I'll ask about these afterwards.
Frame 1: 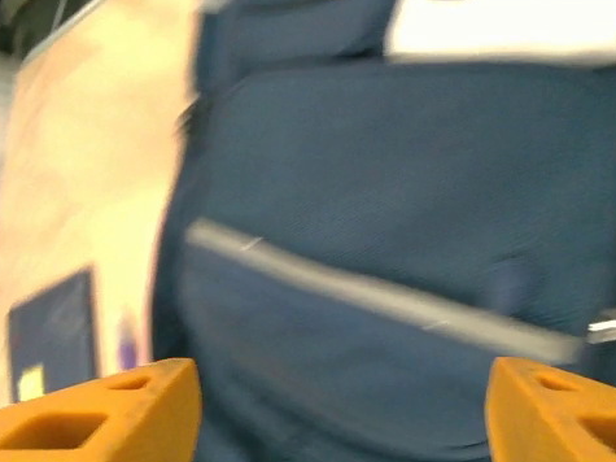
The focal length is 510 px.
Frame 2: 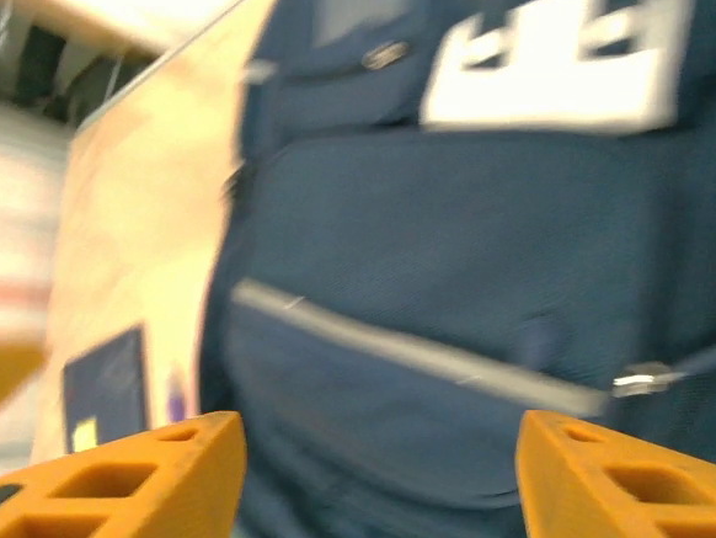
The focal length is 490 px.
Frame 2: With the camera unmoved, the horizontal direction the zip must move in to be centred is left.
